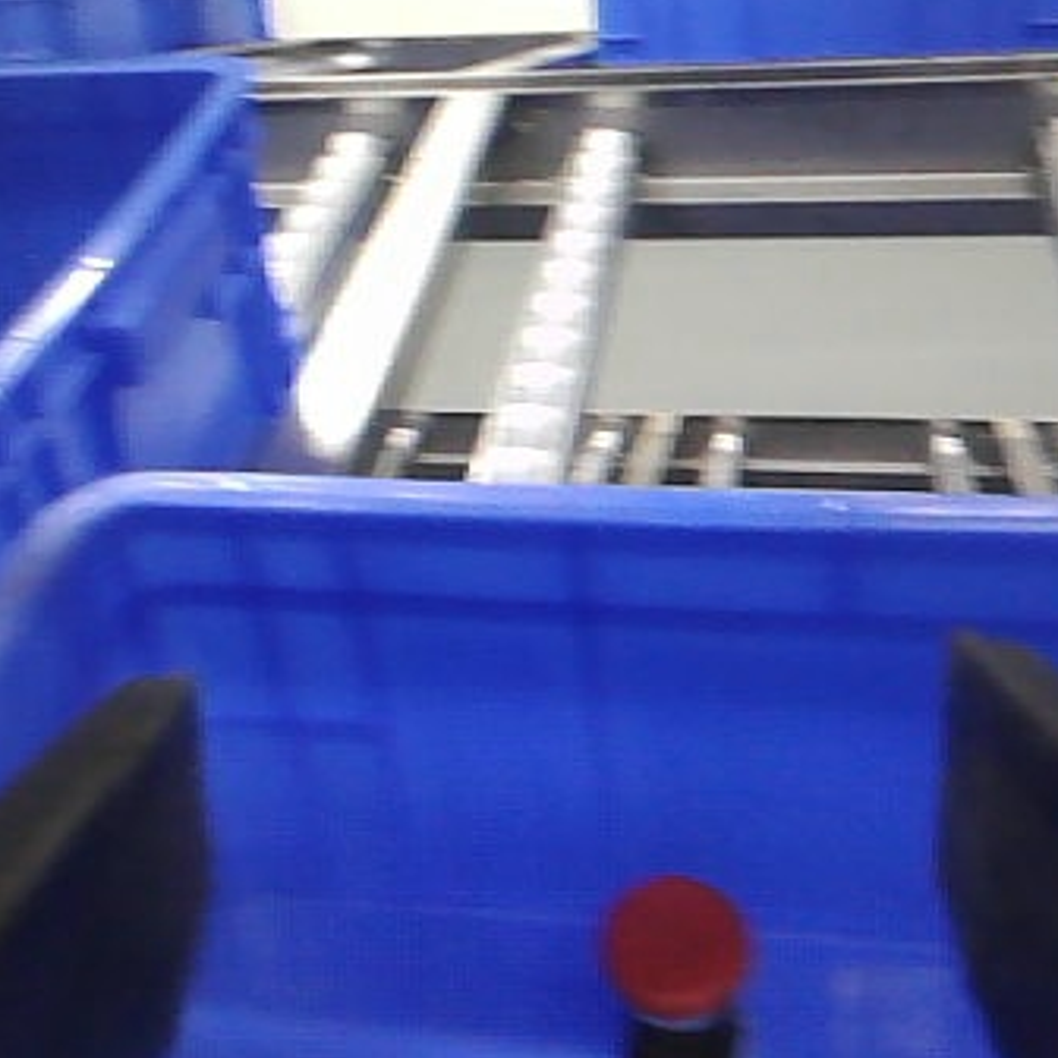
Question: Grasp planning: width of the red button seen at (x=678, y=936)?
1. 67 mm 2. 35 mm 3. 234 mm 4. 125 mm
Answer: 2.

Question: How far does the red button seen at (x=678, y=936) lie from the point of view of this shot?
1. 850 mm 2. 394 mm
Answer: 2.

